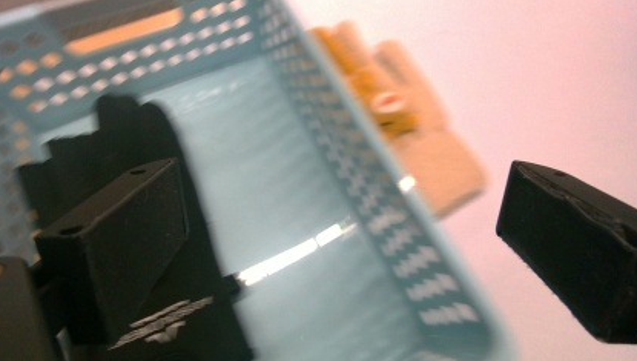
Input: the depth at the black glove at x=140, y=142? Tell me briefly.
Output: Roughly 22.4 centimetres.
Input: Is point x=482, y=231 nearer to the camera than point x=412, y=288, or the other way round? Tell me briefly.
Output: Going with point x=412, y=288.
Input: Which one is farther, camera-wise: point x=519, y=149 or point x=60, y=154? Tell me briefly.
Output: Point x=519, y=149 lies farther out.
